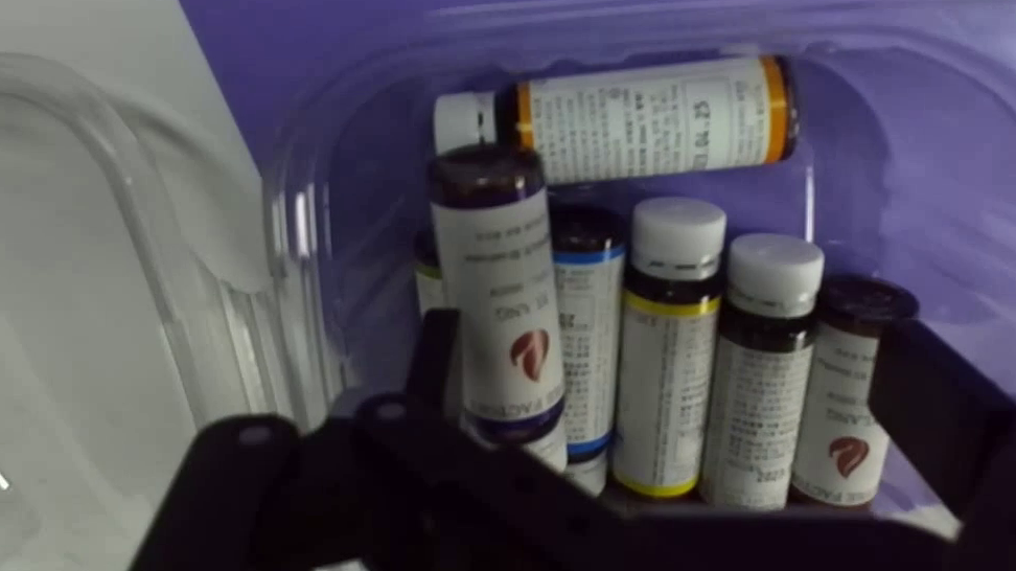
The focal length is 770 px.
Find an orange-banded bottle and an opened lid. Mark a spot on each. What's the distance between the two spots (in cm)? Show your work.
Orange-banded bottle: at (654, 122), depth ≈ 15.8 cm
Opened lid: at (12, 294), depth ≈ 21.3 cm
Gap across the image ≈ 17.4 cm
Depth gap = 21.3 - 15.8 = 5.5 cm
Straight-line distance = √(gap across the image² + depth gap²) = √(17.4² + 5.5²) = 18.2 cm
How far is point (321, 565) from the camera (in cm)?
11.5
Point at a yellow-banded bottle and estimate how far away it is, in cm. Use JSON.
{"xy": [671, 387], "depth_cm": 18.5}
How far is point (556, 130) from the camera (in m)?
0.16
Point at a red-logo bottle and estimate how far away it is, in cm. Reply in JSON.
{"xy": [497, 294], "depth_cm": 15.1}
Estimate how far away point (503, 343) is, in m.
0.16
